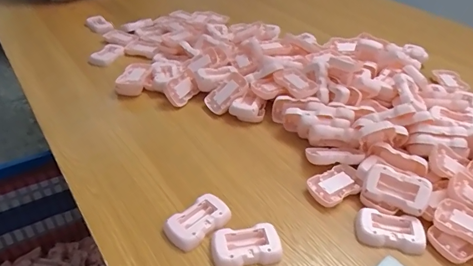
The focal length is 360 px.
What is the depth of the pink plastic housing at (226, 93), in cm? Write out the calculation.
Edges: (209, 109), (243, 76)
Actual size: about 9.3 cm
Size in the image = sqrt((243 - 209)^2 + (109 - 76)^2) = 47 px
Depth = focal length * actual size / size in the image = 360 * 9.3 / 47 = 71.2 cm
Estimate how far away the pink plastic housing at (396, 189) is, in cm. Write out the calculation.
Edges: (363, 181), (429, 198)
Actual size: about 9.6 cm
Size in the image = sqrt((429 - 363)^2 + (198 - 181)^2) = 68 px
Depth = focal length * actual size / size in the image = 360 * 9.6 / 68 = 50.8 cm
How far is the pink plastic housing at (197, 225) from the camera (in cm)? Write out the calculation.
Edges: (170, 241), (223, 201)
Actual size: about 8.8 cm
Size in the image = sqrt((223 - 170)^2 + (241 - 201)^2) = 66 px
Depth = focal length * actual size / size in the image = 360 * 8.8 / 66 = 48.0 cm
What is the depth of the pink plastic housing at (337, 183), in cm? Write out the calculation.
Edges: (309, 193), (355, 170)
Actual size: about 7.8 cm
Size in the image = sqrt((355 - 309)^2 + (193 - 170)^2) = 51 px
Depth = focal length * actual size / size in the image = 360 * 7.8 / 51 = 55.1 cm
